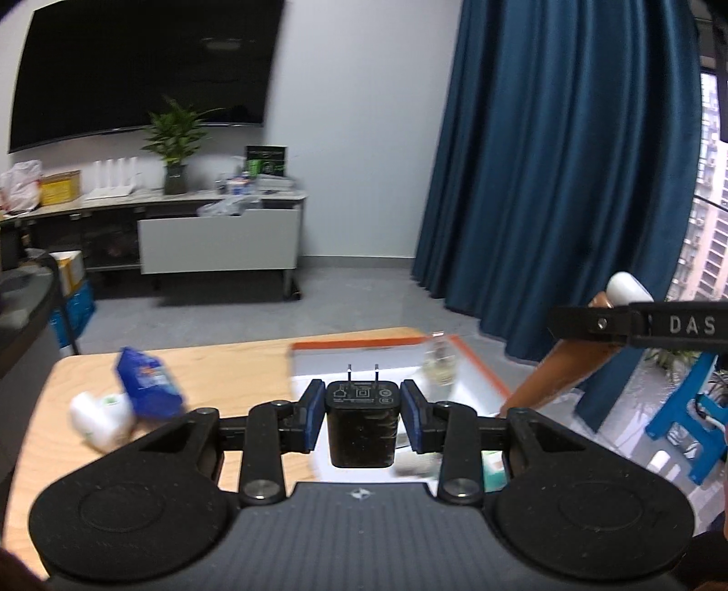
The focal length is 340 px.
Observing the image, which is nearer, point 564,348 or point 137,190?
point 564,348

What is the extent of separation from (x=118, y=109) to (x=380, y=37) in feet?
4.331

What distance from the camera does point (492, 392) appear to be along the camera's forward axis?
15.39 inches

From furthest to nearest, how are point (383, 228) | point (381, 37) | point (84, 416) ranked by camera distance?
point (383, 228)
point (381, 37)
point (84, 416)

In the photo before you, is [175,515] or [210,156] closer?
[175,515]

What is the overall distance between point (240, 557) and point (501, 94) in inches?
63.62

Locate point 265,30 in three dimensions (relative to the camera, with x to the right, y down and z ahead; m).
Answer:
(-0.446, -1.284, 1.110)

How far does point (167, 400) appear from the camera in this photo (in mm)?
296

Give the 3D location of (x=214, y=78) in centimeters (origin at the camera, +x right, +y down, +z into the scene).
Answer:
(-66.8, -104.1, 115.2)

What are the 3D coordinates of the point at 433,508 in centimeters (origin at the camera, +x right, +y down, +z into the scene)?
(1.3, 3.6, 5.4)

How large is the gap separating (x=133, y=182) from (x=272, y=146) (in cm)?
69.4

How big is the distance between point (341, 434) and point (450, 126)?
1741mm

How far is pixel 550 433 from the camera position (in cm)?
8.2

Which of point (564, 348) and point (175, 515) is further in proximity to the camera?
point (564, 348)

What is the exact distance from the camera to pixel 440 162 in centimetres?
160.0

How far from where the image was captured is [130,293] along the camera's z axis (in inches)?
50.55

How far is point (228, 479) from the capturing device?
268 mm

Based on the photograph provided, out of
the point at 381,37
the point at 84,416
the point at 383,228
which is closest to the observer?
the point at 84,416

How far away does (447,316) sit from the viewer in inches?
61.87

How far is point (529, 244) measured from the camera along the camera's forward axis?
47.86 inches

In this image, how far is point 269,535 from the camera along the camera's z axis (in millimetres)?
46

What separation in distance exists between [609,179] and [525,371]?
794 mm

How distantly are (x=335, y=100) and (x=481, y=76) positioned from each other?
0.724 meters
